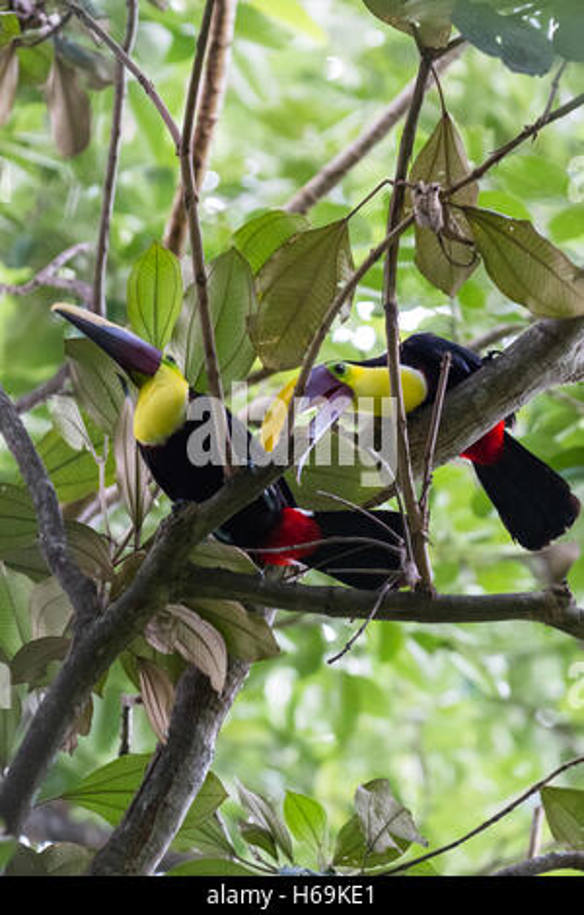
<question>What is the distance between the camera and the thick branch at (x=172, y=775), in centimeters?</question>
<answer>Somewhere near 234.9 centimeters.</answer>
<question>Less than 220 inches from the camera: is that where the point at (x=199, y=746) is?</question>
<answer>yes</answer>
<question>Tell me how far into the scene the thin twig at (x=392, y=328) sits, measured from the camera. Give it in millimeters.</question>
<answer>2073 millimeters, roughly.</answer>
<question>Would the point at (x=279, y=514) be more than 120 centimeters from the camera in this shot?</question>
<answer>yes</answer>
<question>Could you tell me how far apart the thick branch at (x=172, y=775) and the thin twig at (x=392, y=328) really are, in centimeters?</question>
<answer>Roughly 72.2 centimeters.</answer>
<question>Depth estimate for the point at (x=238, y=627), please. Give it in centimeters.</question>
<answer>It's 235.9 centimeters away.</answer>
